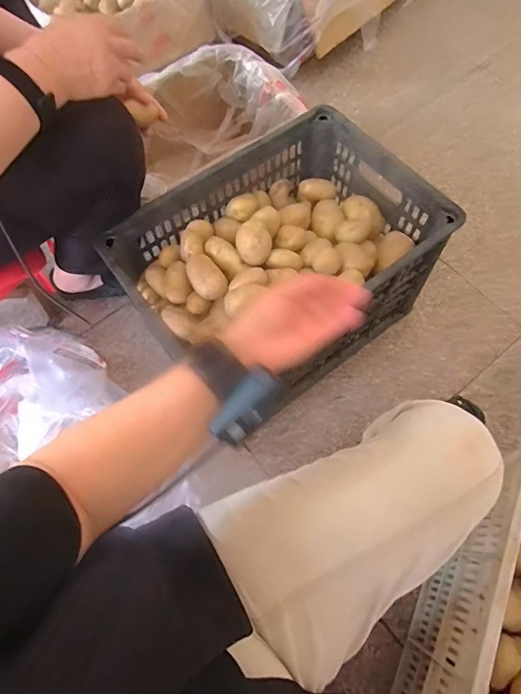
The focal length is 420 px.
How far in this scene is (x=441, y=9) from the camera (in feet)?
4.456

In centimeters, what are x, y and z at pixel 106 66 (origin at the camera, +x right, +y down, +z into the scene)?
(-18.4, -33.4, 50.4)

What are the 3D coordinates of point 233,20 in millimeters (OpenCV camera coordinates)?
(-80, -953, 1232)

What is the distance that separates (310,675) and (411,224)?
67.1 centimetres

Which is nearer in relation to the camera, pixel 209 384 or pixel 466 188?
pixel 209 384

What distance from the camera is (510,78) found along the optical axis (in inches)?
49.16

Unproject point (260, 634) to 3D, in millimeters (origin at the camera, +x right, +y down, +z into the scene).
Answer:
(0, 247, 362)

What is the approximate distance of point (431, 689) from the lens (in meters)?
0.544

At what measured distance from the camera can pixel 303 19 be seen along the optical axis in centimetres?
110.8

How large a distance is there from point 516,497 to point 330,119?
0.672m

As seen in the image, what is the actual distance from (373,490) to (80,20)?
0.574 meters

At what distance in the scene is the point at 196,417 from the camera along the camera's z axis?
362mm

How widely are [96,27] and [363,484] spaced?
56.3 centimetres

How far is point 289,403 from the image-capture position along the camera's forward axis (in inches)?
33.55

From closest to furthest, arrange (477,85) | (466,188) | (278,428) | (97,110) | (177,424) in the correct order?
(177,424)
(97,110)
(278,428)
(466,188)
(477,85)

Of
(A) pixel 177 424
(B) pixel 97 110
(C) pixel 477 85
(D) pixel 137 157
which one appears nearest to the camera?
(A) pixel 177 424

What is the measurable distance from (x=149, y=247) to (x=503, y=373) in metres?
0.739

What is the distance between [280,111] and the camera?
929 mm

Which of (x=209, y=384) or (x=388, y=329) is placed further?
(x=388, y=329)

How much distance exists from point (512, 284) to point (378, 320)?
344 mm

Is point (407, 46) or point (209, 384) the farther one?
point (407, 46)

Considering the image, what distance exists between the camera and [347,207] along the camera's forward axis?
0.777 metres

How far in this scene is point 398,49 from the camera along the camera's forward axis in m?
1.318
